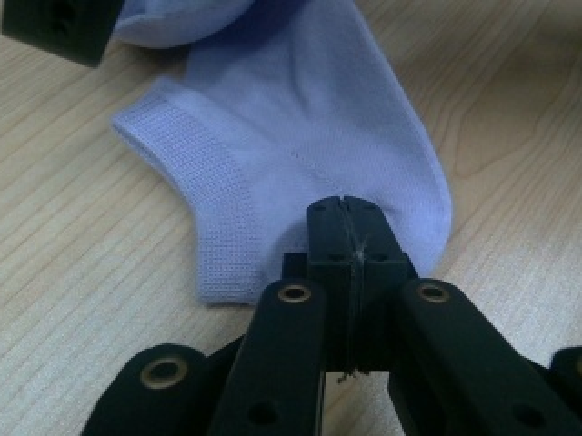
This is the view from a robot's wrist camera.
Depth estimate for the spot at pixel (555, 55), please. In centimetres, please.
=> 15.1 cm
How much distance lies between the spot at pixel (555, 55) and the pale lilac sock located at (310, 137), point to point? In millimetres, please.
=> 112 mm
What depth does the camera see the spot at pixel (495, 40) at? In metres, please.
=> 0.154 m
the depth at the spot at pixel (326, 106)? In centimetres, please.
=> 12.3 cm
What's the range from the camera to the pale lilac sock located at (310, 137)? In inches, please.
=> 4.6 in
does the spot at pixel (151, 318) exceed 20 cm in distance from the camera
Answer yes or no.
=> no
